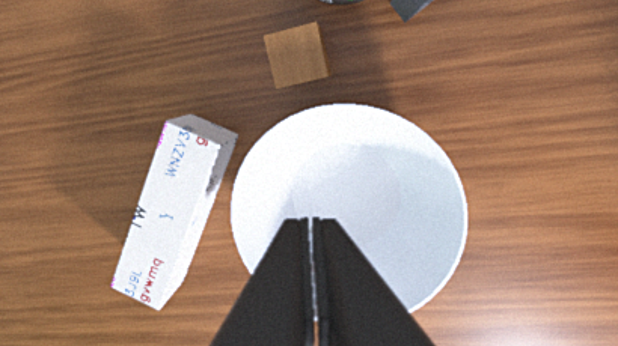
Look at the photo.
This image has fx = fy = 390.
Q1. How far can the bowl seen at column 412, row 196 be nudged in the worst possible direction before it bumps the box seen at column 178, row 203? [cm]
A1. approximately 2.2 cm

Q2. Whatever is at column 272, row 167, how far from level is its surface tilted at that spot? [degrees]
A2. approximately 53°

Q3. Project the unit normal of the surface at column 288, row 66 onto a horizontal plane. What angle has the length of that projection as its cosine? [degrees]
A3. approximately 90°

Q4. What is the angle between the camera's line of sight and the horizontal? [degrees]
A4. approximately 74°

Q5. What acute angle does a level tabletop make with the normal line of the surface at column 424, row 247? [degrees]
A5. approximately 35°

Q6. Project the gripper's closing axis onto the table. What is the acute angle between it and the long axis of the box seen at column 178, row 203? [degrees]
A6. approximately 67°

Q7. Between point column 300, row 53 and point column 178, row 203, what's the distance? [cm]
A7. approximately 13.9 cm

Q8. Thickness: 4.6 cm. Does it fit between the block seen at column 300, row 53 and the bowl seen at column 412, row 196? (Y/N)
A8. N

